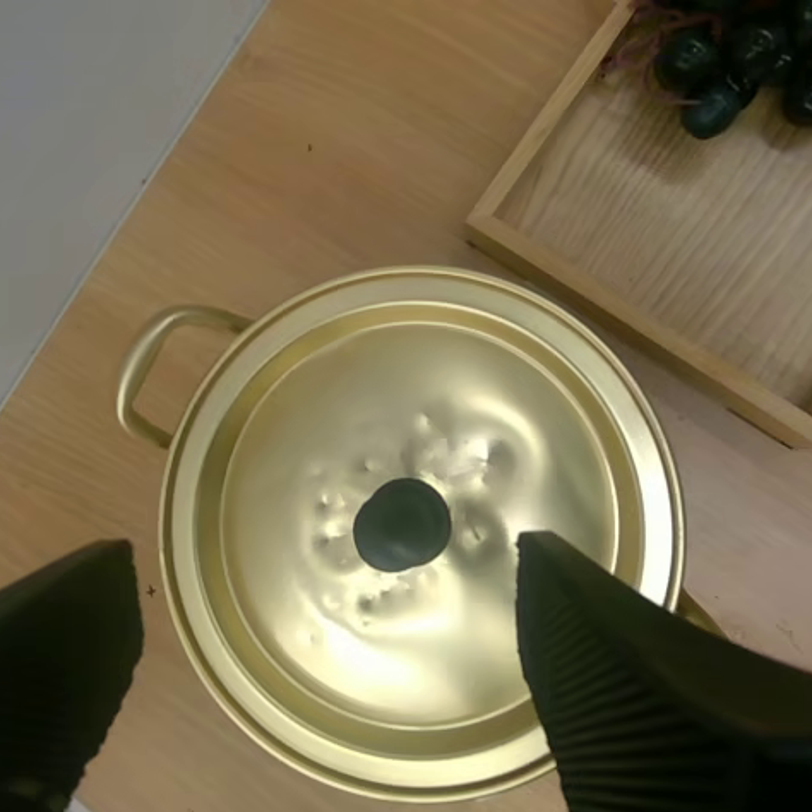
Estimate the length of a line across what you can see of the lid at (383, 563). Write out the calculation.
Physical span: about 17.1 cm
Edges: (248, 736), (575, 319)
Apparent span = sqrt((575 - 248)^2 + (736 - 319)^2) = 530 px
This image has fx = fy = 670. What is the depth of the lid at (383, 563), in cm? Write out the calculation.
Distance = focal length * physical span / apparent span = 670 * 17.1 / 530 = 21.6 cm
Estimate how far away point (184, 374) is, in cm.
31.1
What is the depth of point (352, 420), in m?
0.225
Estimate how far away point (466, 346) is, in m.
0.222
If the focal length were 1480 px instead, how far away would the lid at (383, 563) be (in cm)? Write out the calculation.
Distance = focal length * physical span / apparent span = 1480 * 17.1 / 530 = 47.8 cm
